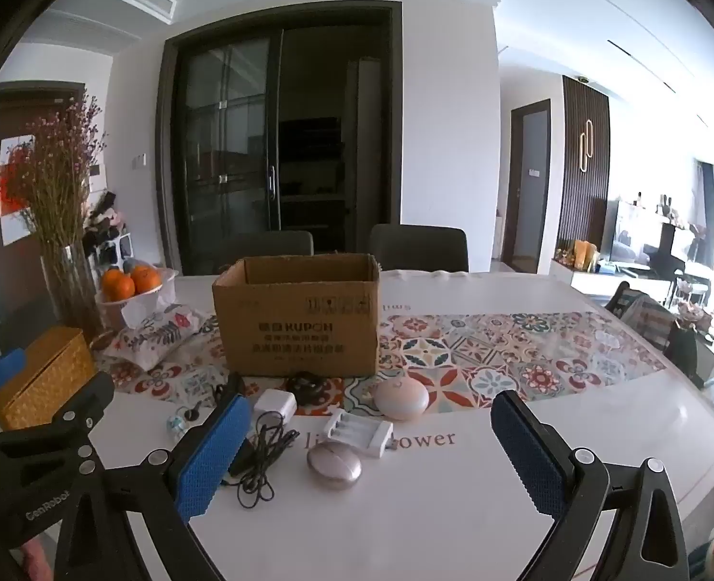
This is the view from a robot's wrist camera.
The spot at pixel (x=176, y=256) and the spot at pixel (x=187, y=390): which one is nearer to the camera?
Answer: Looks like the spot at pixel (x=187, y=390).
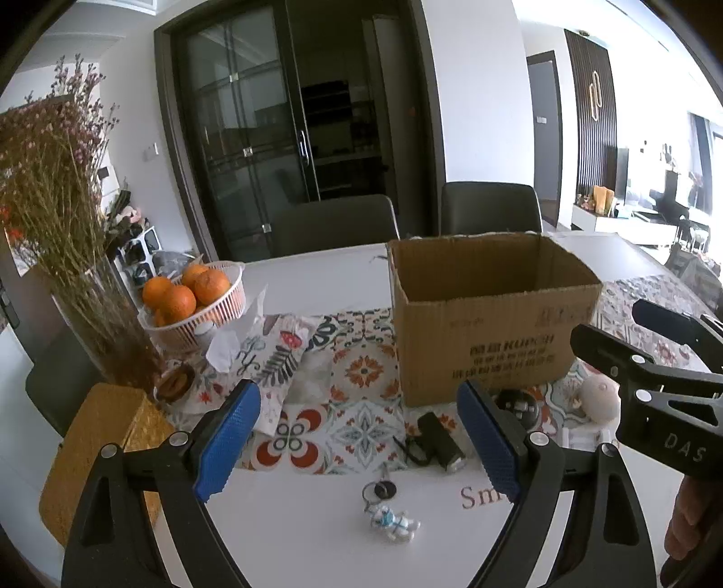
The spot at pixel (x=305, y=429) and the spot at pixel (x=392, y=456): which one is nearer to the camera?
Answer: Looks like the spot at pixel (x=392, y=456).
